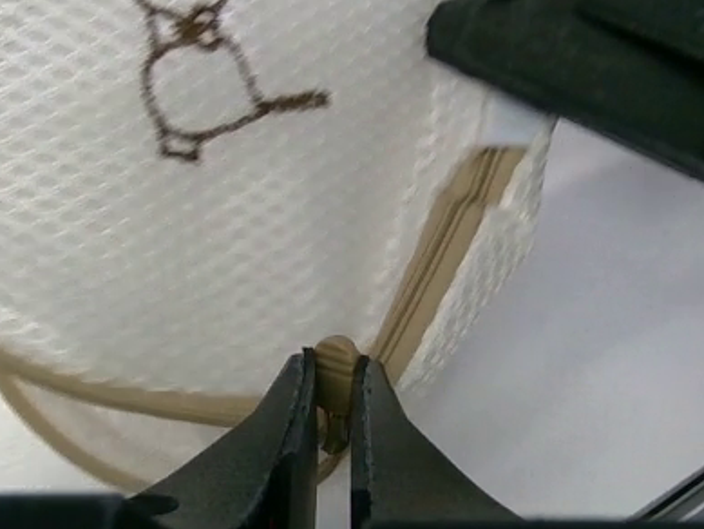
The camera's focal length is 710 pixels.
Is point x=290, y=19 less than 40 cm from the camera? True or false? true
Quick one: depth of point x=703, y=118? 16.3 cm
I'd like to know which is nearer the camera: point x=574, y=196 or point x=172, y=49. point x=172, y=49
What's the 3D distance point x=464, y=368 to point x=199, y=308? 19.1 cm
